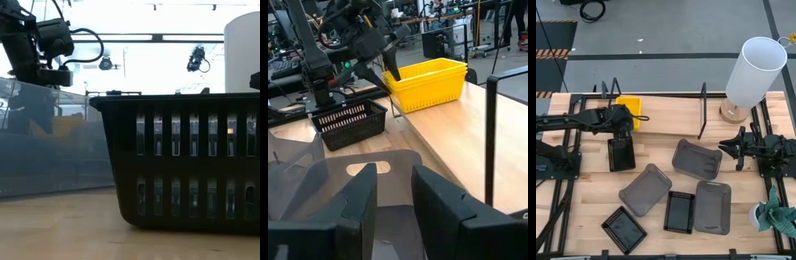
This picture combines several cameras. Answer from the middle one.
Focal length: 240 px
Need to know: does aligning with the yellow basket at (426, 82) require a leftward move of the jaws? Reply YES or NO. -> NO
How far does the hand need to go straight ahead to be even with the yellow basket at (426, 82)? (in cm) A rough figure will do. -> 40 centimetres
